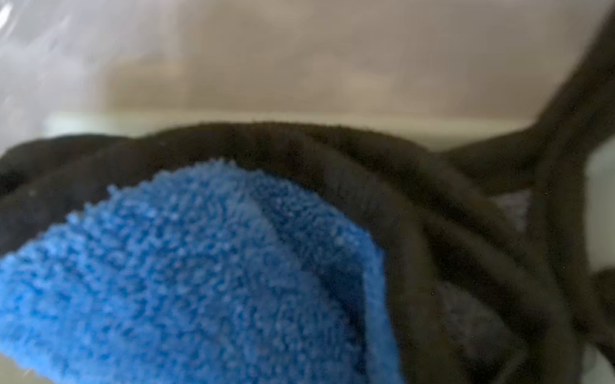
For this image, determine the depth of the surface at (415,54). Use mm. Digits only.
95
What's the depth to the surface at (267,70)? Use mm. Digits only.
109
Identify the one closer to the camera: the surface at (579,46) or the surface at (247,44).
surface at (579,46)
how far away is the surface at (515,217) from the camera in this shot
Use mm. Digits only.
88
